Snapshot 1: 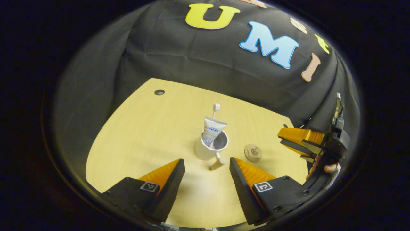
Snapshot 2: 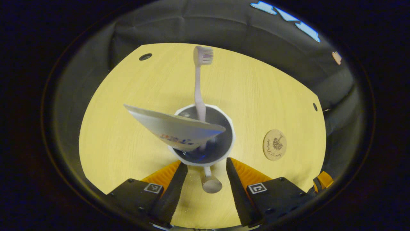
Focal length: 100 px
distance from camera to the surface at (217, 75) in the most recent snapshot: 12 in
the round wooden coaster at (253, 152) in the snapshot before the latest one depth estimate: 15 in
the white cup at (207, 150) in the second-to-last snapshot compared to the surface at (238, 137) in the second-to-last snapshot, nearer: the white cup at (207, 150) in the second-to-last snapshot
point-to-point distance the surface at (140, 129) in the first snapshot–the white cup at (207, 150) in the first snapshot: 10 in
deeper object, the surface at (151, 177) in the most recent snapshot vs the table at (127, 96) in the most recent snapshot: the table at (127, 96) in the most recent snapshot
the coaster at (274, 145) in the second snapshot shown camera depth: 9 in
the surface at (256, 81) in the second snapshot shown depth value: 13 in
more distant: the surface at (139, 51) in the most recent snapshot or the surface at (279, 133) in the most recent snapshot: the surface at (139, 51) in the most recent snapshot
